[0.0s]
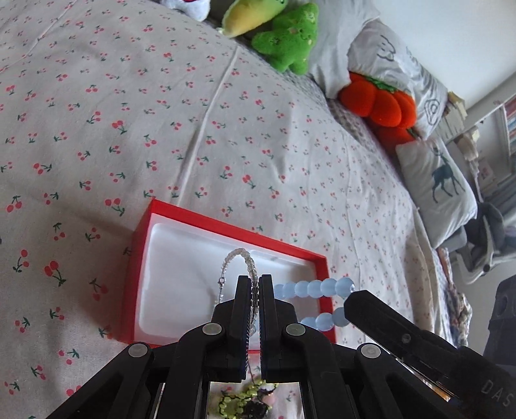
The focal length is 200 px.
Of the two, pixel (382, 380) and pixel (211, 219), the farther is pixel (211, 219).
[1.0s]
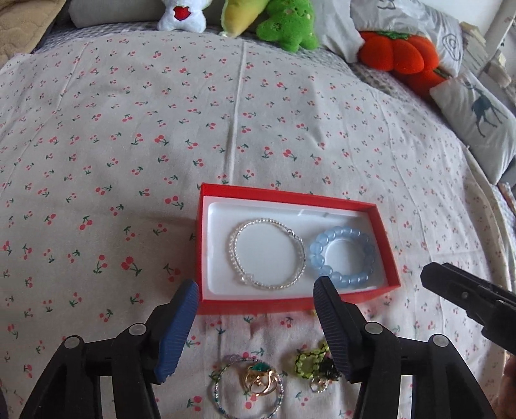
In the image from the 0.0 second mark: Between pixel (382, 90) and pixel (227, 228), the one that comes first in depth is pixel (227, 228).
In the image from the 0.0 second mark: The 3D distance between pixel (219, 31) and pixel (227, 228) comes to 45.5 cm.
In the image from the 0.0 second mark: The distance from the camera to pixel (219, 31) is 38.6 cm.
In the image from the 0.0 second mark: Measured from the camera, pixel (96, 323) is 13.5 cm away.
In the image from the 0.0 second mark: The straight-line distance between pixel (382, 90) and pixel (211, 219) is 81.7 cm.
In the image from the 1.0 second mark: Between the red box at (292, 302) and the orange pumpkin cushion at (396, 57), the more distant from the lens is the orange pumpkin cushion.
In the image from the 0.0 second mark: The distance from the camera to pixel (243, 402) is 17.1 cm.
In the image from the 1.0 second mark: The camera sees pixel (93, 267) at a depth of 17.8 cm.
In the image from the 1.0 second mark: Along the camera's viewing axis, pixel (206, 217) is 20.0 cm out.
